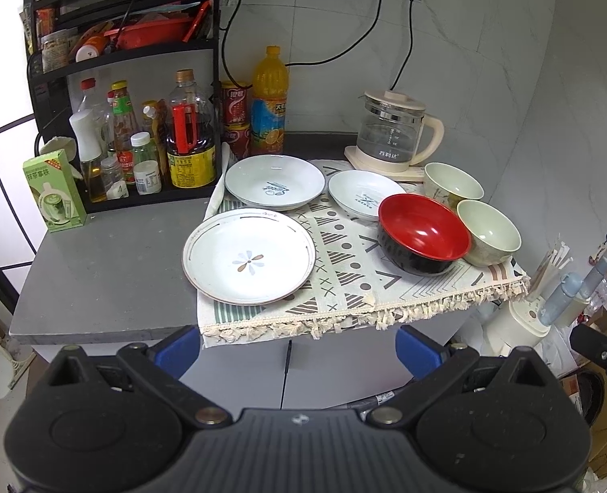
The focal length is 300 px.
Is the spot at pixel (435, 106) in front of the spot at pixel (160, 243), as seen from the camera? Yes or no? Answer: no
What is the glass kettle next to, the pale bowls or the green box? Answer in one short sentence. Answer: The glass kettle is next to the pale bowls.
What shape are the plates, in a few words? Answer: Round and flat
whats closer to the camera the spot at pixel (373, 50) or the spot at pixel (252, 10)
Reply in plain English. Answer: The nearer one is the spot at pixel (252, 10).
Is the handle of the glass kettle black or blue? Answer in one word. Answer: Neither
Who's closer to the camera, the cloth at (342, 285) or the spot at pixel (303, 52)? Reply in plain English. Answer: The cloth at (342, 285) is the nearer one.
